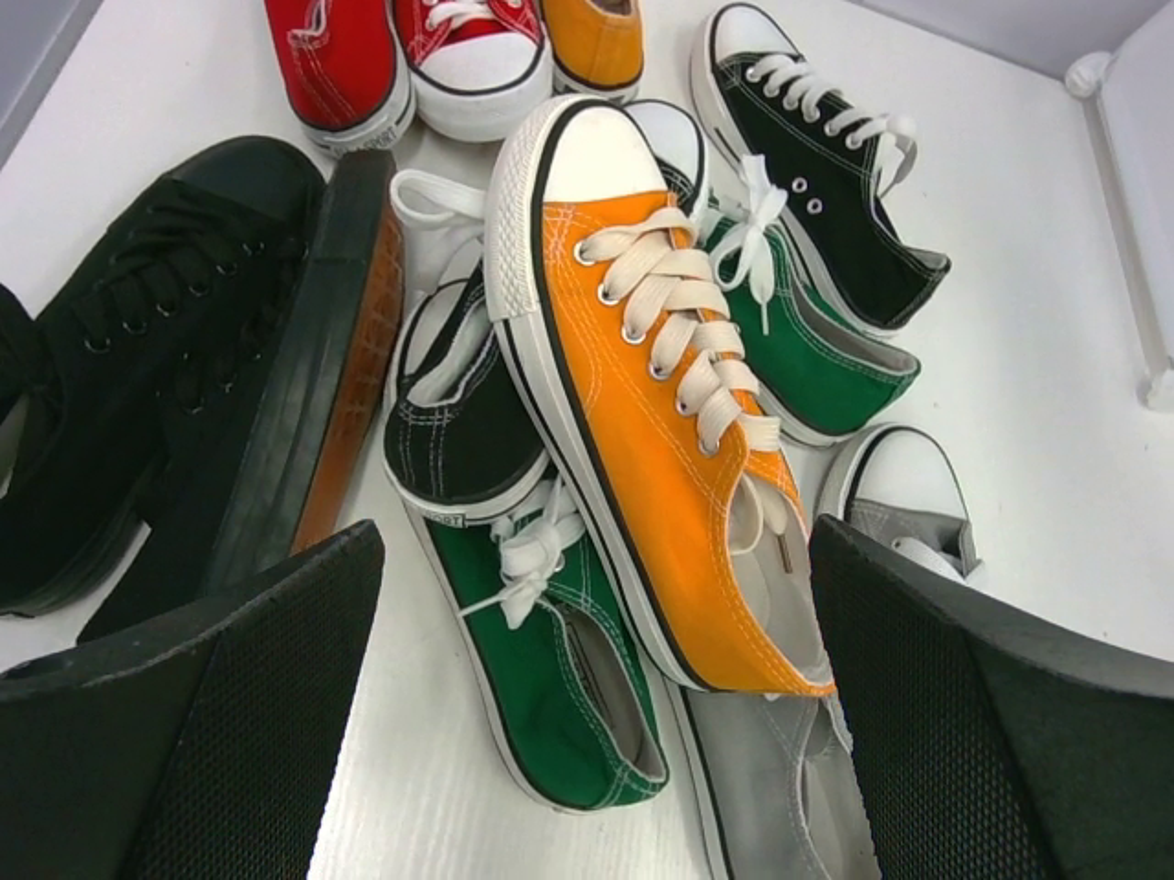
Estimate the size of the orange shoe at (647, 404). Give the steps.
Actual span ≈ 23.1 cm
Endpoints: (523, 122), (774, 691)
Apparent span = √((774 − 523)² + (691 − 122)²) = 622 px
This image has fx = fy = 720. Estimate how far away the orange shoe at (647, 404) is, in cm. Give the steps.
Distance = focal length × actual span / apparent span = 720 × 23.1 / 622 = 26.7 cm
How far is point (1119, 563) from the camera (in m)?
0.451
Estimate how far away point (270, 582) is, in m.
0.107
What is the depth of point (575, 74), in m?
0.437
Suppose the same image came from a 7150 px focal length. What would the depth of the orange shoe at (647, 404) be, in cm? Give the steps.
Distance = focal length × actual span / apparent span = 7150 × 23.1 / 622 = 265.5 cm
